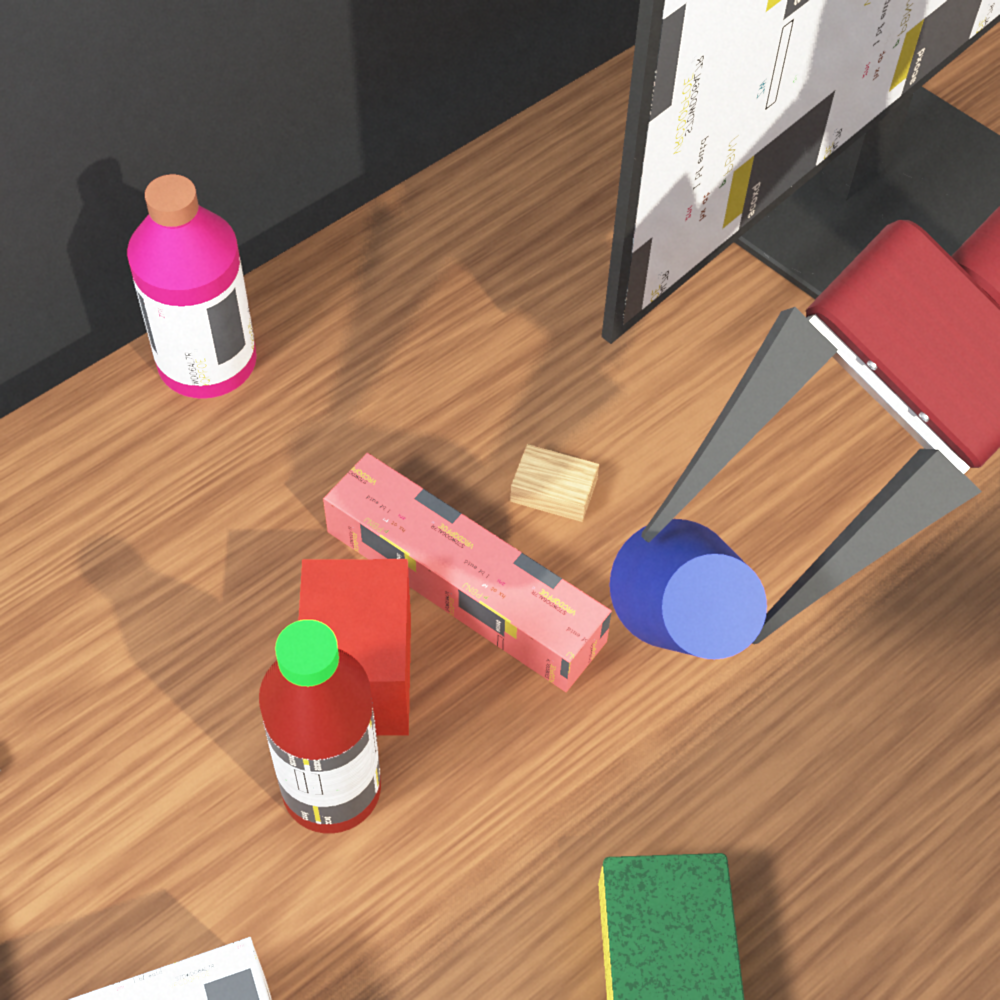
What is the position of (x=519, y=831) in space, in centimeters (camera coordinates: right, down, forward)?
(1.1, 19.0, 93.0)

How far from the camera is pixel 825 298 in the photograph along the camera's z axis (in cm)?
74.5

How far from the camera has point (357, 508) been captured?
99.5cm

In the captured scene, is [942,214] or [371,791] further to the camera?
[942,214]

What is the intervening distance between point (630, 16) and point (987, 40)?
290 mm

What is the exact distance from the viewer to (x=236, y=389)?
1.093 meters

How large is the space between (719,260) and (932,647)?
328 mm

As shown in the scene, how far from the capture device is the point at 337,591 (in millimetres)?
928

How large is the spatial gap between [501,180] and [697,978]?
60.8cm

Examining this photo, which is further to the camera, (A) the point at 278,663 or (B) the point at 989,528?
(B) the point at 989,528

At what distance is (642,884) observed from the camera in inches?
34.46

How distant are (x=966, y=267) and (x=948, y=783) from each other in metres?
0.345

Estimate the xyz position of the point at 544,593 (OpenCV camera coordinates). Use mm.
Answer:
(26, 56, 966)

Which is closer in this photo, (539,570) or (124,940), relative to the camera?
(124,940)

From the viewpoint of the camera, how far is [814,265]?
114.8cm

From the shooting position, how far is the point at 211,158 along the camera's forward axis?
1.136m

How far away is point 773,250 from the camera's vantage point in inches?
45.45

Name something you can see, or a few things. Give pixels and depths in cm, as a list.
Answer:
- box [469,571]: 97.3 cm
